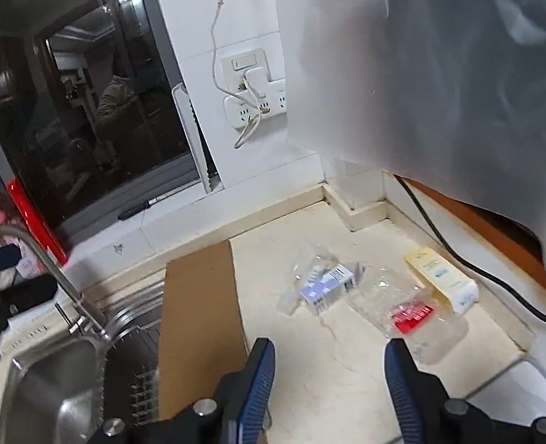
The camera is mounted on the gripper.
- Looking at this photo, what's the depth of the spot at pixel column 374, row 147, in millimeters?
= 360
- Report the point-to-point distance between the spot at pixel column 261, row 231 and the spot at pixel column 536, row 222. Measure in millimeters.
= 574
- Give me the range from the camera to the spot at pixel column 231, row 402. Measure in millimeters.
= 72
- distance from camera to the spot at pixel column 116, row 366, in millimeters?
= 573
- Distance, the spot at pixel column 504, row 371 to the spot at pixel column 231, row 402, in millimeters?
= 399
